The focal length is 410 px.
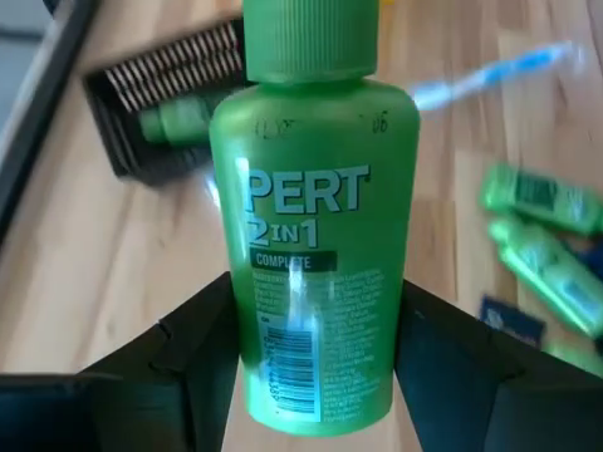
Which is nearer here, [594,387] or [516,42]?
[594,387]

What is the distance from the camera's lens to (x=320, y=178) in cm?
7.1

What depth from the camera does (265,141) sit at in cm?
7.0

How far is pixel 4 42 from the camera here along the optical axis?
1574mm

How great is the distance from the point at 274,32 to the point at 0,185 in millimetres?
354

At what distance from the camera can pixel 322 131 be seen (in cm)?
6.9

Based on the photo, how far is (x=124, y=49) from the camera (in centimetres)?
40.2

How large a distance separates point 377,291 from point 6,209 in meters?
0.35

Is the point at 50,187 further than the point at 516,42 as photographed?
No

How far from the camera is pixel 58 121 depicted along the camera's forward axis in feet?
1.21

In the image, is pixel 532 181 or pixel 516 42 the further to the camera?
pixel 516 42

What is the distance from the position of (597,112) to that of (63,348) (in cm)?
48.8

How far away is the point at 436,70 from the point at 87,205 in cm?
34.1

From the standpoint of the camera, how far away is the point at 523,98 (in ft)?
1.26

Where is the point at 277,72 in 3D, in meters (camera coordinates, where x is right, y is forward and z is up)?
(-0.004, 0.072, 0.027)

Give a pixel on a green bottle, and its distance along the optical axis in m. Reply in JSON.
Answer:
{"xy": [310, 239], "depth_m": 0.076}

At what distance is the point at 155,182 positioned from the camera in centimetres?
32.8

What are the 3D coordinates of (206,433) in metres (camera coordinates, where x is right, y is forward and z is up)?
(-0.017, 0.070, -0.037)
